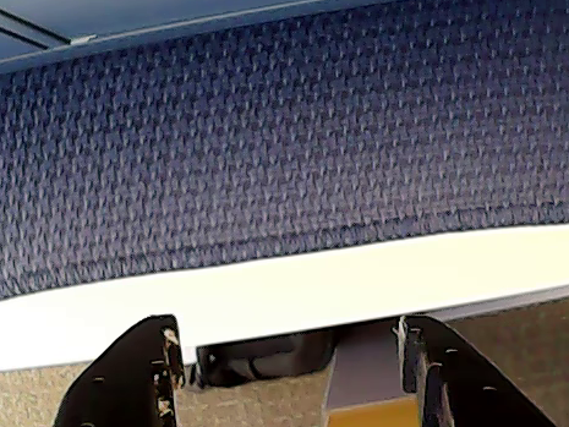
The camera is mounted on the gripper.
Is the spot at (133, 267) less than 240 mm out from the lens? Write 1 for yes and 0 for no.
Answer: 0
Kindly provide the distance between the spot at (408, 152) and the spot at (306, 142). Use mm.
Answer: 42 mm
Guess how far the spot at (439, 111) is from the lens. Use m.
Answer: 0.323 m
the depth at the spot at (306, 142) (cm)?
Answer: 33.0 cm
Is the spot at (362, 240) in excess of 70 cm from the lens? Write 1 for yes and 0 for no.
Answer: 0
